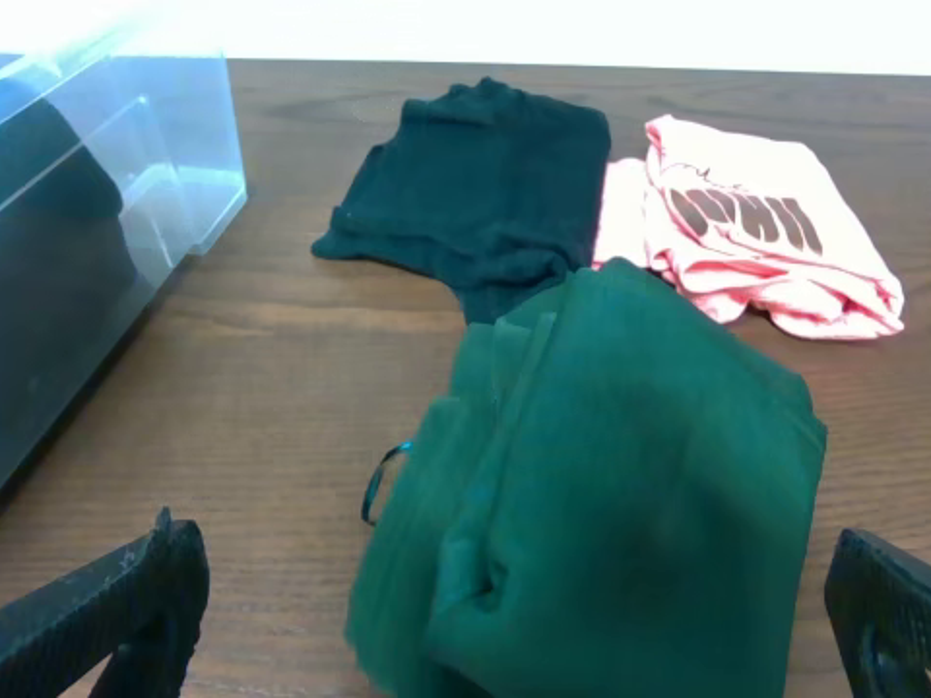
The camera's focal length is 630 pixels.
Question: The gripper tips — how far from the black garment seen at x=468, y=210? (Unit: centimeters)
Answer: 29.3

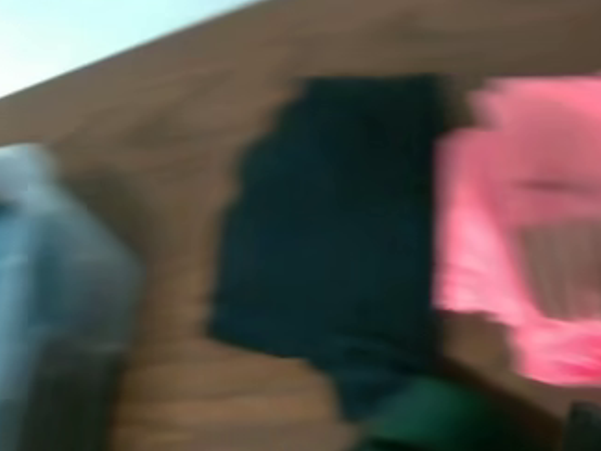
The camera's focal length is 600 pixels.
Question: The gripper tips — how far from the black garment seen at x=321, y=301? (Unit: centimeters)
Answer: 27.4

